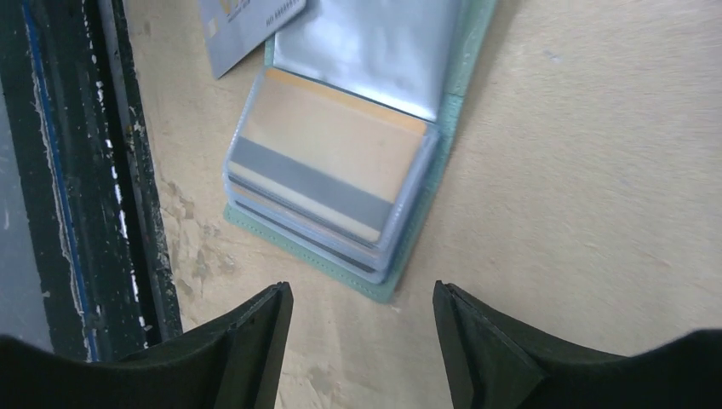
The image puts the card at (242, 21) at a depth of 19.7 cm.
Relative to my fingers, the card at (242, 21) is on my left.
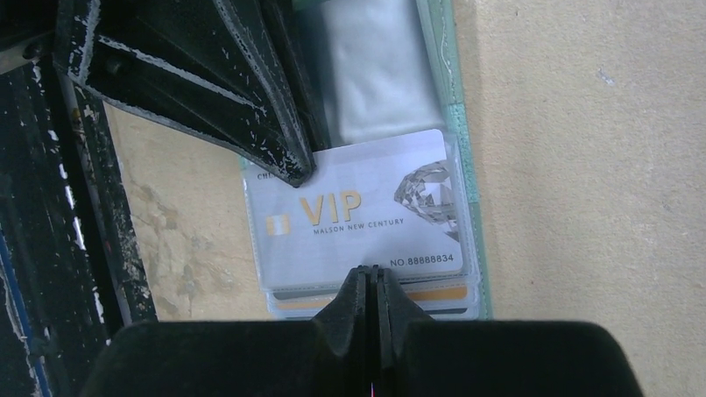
The image puts the pale grey credit card at a depth of 15.0 cm.
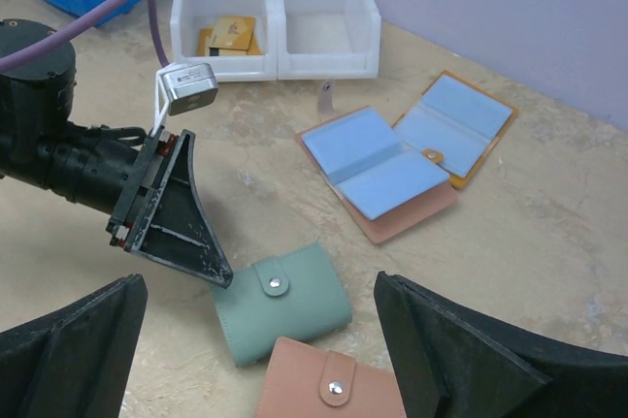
The image puts the teal card holder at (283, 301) at a depth of 34.5 cm.
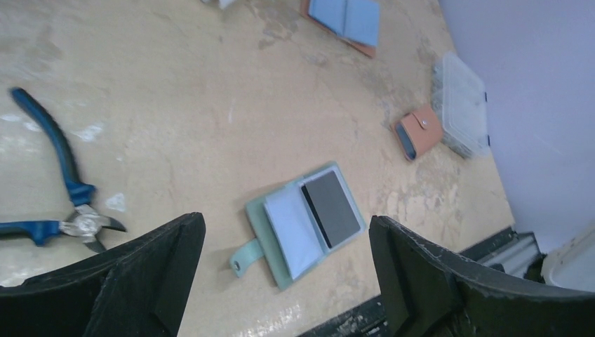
The image puts the salmon wallet at a depth of 52.3 cm.
